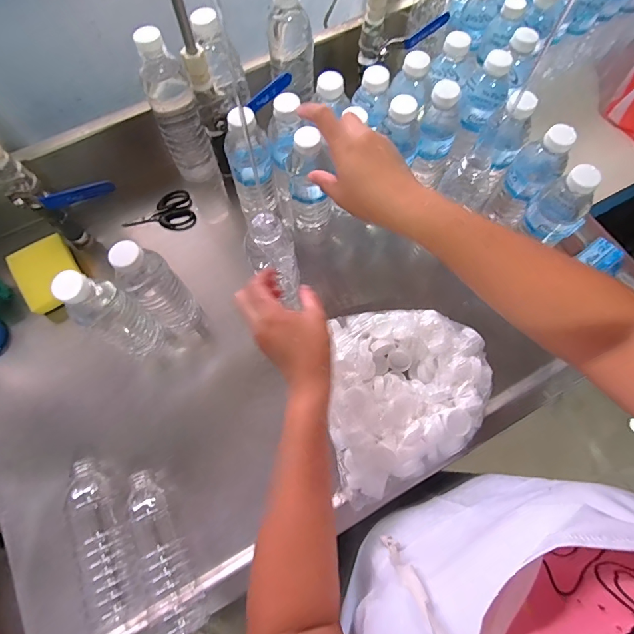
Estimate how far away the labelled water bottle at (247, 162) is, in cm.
53.2
